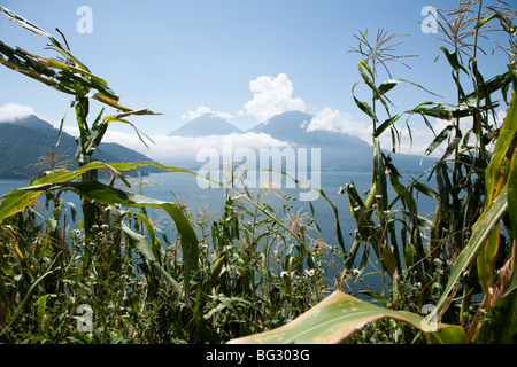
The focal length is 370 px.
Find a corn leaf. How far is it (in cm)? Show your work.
Position in the image: (338, 321)
Edges: (230, 342), (460, 328)
Size in pixels = √((460 - 230)² + (342 - 328)²) = 230 px
True size ≈ 35.0 cm
Depth = focal length × true size / size in pixels = 370 × 35.0 / 230 = 56.3 cm
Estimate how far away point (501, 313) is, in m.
0.752
